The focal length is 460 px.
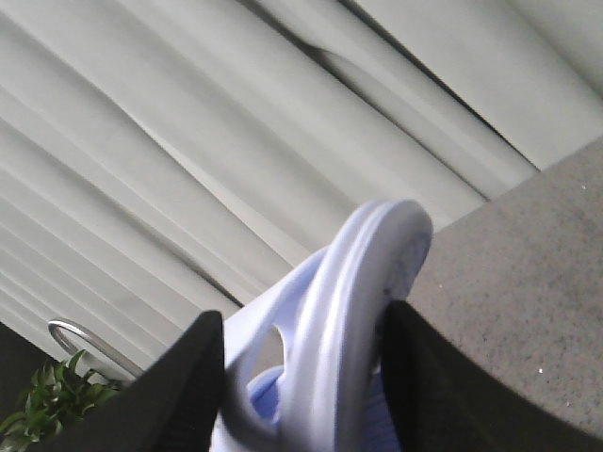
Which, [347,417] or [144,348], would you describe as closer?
[347,417]

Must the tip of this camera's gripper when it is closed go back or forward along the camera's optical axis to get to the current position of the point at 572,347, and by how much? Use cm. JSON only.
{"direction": "forward", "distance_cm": 22.4}

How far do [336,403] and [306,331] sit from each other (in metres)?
0.02

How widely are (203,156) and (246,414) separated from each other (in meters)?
0.66

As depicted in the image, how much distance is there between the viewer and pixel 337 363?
0.314ft

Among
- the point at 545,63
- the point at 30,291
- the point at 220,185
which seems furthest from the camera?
the point at 30,291

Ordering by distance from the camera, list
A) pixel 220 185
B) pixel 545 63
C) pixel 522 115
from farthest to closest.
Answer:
1. pixel 220 185
2. pixel 522 115
3. pixel 545 63

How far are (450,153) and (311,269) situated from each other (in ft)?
1.65

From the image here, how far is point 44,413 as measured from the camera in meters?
1.35

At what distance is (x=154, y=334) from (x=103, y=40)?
78.7 centimetres

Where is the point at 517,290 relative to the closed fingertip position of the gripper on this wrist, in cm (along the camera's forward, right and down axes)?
(31.7, 19.8, 3.7)

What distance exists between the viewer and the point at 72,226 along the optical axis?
1048 millimetres

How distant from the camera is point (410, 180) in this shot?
0.63 m

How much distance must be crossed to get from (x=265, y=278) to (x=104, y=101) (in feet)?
1.40

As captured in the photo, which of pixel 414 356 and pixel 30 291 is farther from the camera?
pixel 30 291

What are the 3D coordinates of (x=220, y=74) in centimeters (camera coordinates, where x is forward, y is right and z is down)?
(67.5, -12.4, -20.7)

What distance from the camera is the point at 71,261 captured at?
3.730ft

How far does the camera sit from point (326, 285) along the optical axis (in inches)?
4.14

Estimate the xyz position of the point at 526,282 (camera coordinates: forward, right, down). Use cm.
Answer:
(43.3, 20.6, 6.1)

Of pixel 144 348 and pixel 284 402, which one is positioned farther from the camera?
pixel 144 348

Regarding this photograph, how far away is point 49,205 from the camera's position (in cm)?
103.0

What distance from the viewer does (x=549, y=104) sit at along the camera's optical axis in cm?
49.7

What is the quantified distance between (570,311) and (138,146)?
693mm

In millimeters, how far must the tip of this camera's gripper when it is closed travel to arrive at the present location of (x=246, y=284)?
829

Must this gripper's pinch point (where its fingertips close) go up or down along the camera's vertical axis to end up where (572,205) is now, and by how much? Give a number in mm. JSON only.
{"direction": "up", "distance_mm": 42}

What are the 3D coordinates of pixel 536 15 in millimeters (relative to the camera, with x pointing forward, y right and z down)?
(475, 236, -205)

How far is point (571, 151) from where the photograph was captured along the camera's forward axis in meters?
0.52
